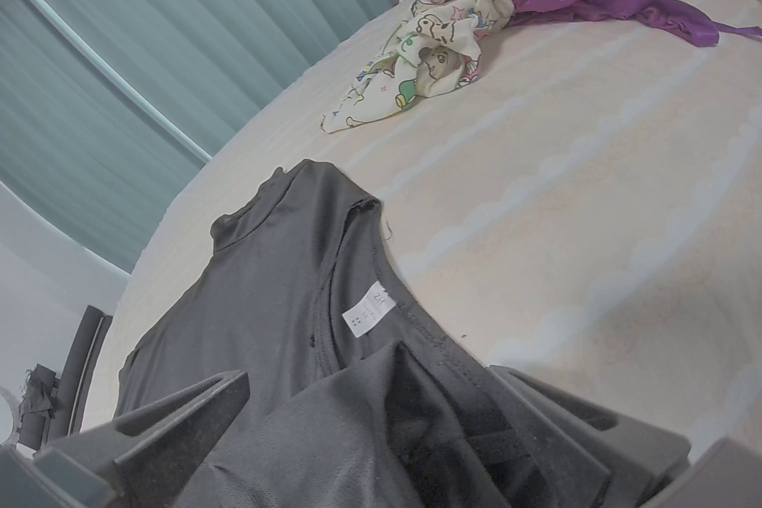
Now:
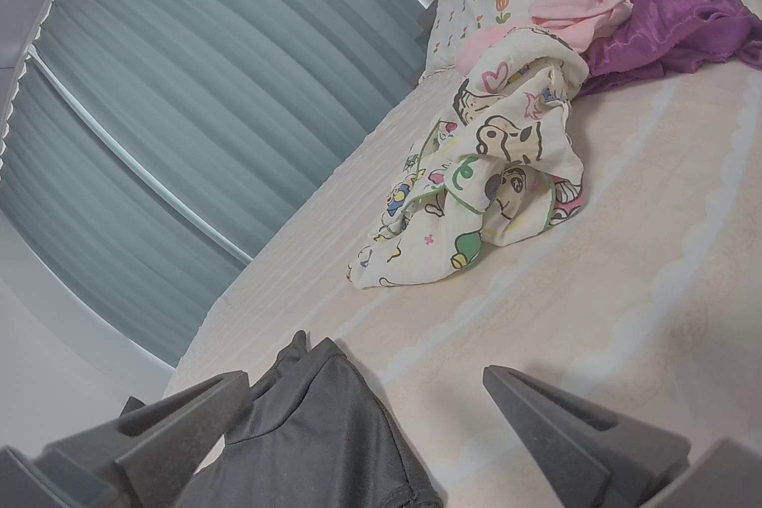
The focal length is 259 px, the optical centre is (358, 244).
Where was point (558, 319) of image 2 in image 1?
[451, 120]
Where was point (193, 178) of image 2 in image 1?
[158, 73]
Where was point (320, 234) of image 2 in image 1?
[292, 116]
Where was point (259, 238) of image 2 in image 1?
[218, 136]
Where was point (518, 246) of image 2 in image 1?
[438, 97]
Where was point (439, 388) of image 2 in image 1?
[381, 160]
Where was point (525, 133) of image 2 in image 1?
[445, 25]
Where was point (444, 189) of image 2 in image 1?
[396, 55]
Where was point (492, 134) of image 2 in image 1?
[426, 22]
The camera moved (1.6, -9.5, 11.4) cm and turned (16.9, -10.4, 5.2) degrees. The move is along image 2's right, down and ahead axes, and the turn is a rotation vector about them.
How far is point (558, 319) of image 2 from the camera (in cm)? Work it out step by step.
Match in image 1: (451, 120)
Lens distortion: too large to triangulate
Depth ≈ 10.9 cm
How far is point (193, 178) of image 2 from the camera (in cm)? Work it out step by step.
Match in image 1: (158, 73)
Lens distortion: too large to triangulate
Depth ≈ 134.9 cm
